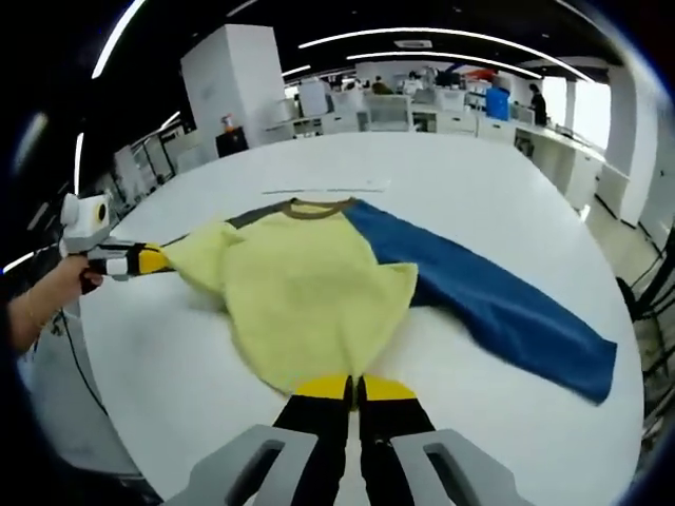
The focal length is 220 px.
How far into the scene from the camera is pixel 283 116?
80.56 inches

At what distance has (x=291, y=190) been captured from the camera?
1.487 feet

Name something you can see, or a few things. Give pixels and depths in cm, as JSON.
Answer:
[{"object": "blue sleeve", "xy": [496, 306], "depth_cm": 17.5}, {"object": "garment", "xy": [305, 295], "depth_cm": 21.2}, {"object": "thin white strip", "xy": [316, 190], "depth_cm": 42.9}]

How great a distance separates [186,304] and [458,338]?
0.327 metres

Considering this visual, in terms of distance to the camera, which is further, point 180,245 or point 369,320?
point 180,245

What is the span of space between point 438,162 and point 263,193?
425 millimetres

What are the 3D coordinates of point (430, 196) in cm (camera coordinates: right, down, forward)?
(14.1, -12.5, 34.9)

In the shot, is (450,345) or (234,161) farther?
(234,161)

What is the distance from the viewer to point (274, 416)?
0.145 metres

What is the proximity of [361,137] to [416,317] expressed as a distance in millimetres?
763

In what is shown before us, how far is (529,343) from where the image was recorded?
0.469 feet

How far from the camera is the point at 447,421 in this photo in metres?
0.124

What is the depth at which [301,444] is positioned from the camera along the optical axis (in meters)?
0.051

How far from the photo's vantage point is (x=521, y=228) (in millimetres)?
259

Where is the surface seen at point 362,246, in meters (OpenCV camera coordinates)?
(0.016, -0.027, 0.262)

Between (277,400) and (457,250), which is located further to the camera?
(457,250)

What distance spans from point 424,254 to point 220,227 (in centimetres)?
27.2

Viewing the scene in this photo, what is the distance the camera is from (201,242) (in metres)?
0.247
